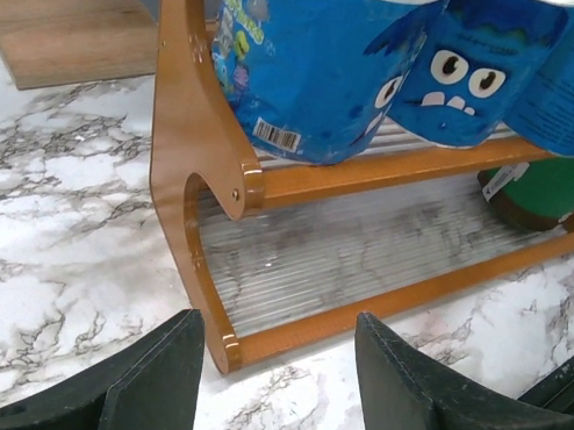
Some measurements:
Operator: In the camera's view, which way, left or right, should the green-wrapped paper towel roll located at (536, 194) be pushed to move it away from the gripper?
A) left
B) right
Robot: B
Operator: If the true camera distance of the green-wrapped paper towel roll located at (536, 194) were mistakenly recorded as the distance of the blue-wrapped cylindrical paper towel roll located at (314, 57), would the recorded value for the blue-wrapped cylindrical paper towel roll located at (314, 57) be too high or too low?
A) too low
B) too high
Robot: B
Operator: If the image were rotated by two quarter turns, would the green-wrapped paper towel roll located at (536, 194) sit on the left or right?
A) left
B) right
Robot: A
